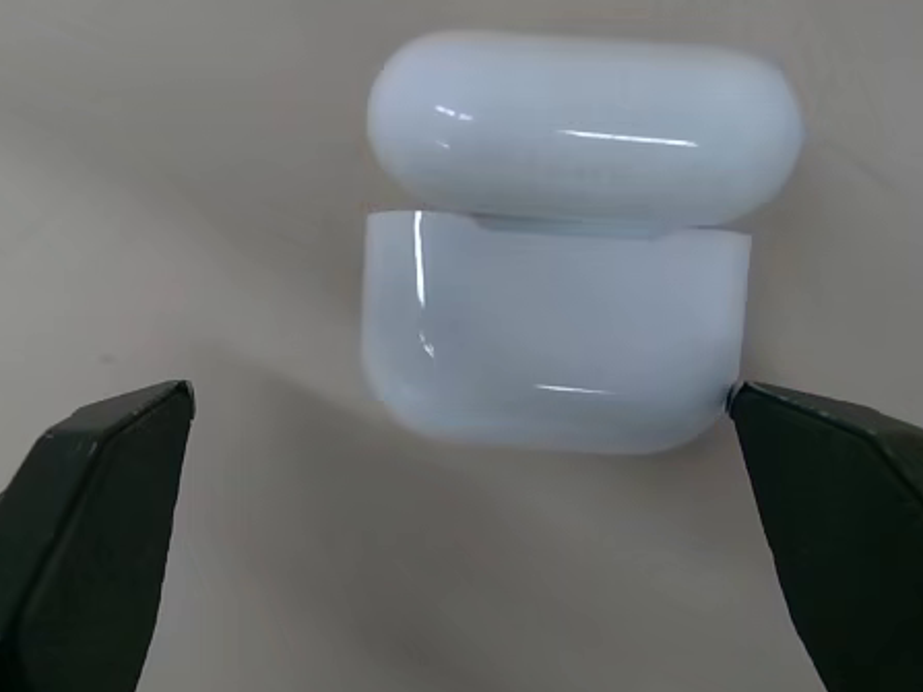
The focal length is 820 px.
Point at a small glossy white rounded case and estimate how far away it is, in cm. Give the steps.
Pixel: (560, 310)
Opposite edges: (565, 447), (591, 43)
Span in the image = √((591 − 565)² + (447 − 43)²) = 405 px
True span ≈ 4.6 cm
Distance = focal length × true span ÷ span in the image = 820 × 4.6 ÷ 405 = 9.3 cm
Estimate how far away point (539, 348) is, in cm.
9.4
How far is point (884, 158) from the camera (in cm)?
10.4
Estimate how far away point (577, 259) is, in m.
0.093
